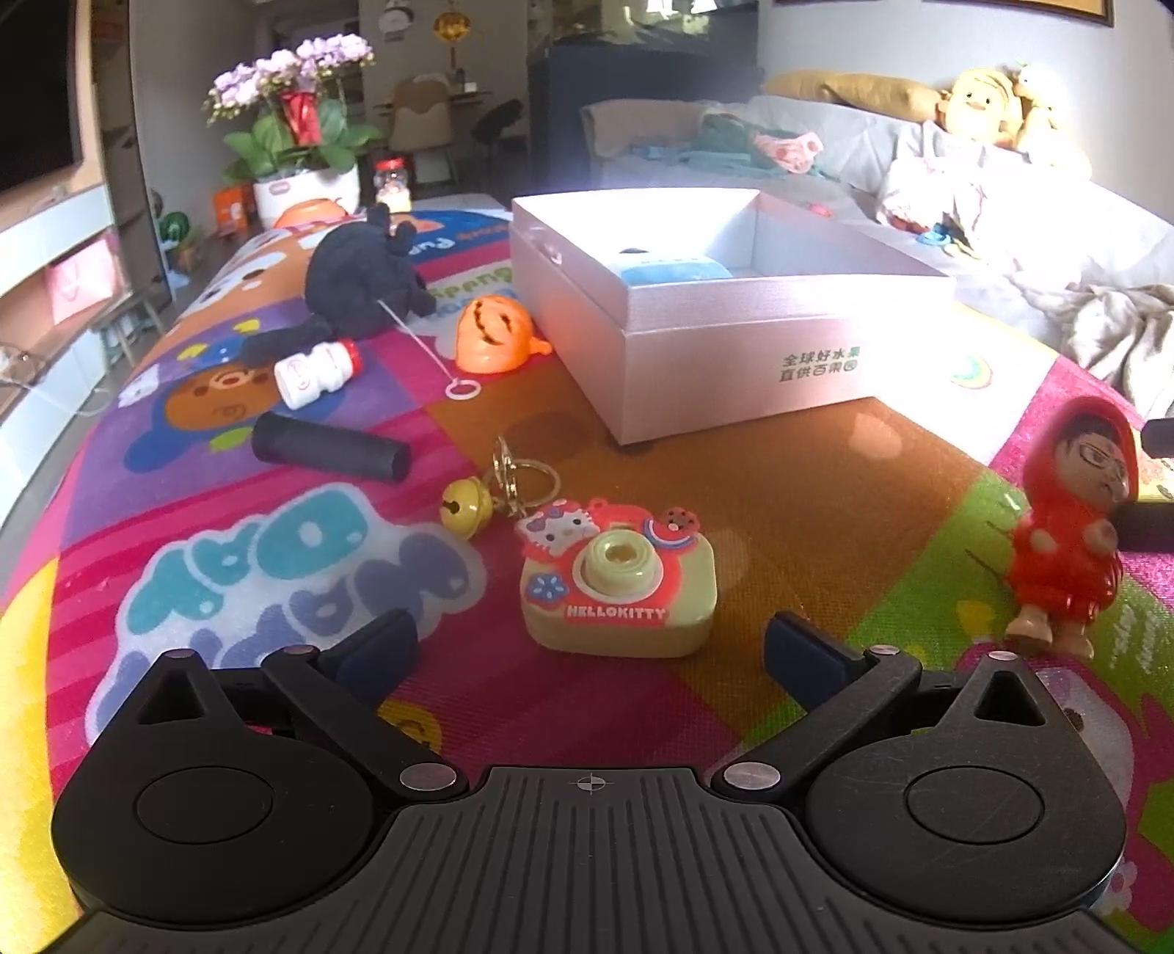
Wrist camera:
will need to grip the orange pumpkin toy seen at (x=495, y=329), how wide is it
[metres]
Roughly 0.04m.
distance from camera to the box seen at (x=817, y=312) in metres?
Roughly 0.21m.
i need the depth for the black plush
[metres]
Roughly 0.28m.
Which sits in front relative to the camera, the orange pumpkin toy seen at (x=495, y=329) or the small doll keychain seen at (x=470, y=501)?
The small doll keychain.
